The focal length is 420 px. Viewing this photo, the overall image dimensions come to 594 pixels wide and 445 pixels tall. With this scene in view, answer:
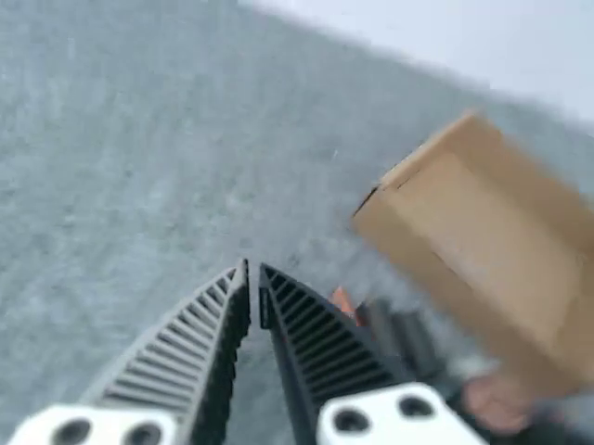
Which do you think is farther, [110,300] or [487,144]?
[487,144]

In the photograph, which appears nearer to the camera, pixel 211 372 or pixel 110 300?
pixel 211 372

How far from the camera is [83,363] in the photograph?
17.4cm

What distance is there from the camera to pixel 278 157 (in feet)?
0.974

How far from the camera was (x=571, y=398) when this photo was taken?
252 millimetres

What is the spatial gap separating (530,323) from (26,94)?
13.91 inches

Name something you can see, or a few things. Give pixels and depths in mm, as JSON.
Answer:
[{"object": "cardboard box", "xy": [482, 232], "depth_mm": 314}]

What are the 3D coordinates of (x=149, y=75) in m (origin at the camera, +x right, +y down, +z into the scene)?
(-0.106, -0.108, 0.305)

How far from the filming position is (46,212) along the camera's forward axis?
0.206 metres

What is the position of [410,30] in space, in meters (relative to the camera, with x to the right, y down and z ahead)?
(0.113, -0.192, 0.416)

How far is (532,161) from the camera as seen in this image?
327 millimetres

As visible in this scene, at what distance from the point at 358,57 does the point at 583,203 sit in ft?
0.776

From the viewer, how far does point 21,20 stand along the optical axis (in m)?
0.296

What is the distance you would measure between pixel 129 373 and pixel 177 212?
0.163 m

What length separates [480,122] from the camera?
1.108ft

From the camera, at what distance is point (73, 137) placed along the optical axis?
0.252 meters

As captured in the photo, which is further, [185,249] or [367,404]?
[185,249]
